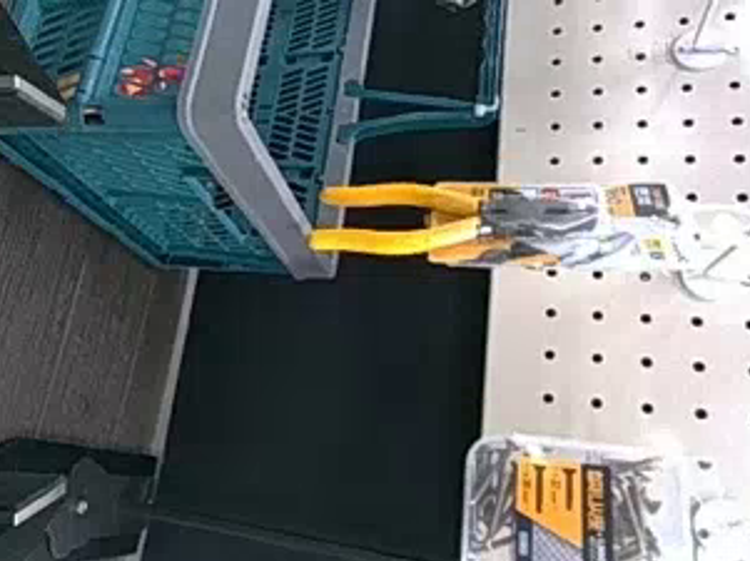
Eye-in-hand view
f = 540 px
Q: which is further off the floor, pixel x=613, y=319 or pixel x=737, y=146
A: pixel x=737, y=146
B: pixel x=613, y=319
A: A
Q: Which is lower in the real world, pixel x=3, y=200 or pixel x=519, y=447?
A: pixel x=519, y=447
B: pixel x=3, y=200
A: B
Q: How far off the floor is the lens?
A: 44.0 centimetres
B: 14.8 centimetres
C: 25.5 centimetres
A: C
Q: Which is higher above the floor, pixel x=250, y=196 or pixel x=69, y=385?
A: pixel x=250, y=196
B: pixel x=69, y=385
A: A
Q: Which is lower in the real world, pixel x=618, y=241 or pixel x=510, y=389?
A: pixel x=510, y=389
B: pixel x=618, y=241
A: A
